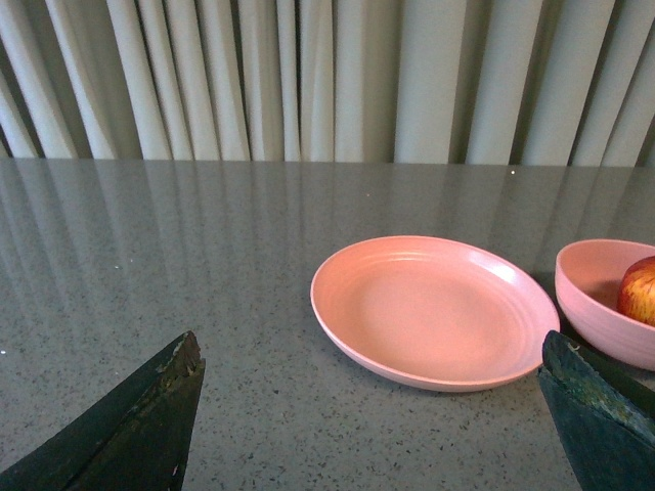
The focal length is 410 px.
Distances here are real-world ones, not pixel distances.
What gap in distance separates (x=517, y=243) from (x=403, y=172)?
26.2cm

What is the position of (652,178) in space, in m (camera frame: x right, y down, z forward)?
(0.545, -0.122, 0.678)

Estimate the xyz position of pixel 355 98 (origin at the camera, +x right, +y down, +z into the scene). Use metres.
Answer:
(0.046, -0.246, 0.658)

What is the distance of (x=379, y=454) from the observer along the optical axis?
239mm

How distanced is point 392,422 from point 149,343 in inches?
7.61

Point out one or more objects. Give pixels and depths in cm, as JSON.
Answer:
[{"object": "bowl", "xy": [594, 307], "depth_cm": 27.4}, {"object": "plate", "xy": [434, 313], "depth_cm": 34.9}]

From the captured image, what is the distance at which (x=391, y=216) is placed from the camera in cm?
53.2

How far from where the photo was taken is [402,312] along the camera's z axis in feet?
1.146

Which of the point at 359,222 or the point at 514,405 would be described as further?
the point at 359,222

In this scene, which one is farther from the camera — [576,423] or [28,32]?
[28,32]

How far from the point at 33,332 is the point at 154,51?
1.552 ft

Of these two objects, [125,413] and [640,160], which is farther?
[640,160]

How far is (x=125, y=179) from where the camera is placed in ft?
2.095

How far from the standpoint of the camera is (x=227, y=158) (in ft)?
2.352

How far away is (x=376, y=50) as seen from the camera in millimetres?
634

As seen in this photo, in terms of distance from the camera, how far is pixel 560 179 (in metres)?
0.668

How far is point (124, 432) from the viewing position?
0.220 ft

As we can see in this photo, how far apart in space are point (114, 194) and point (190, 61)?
23.5cm
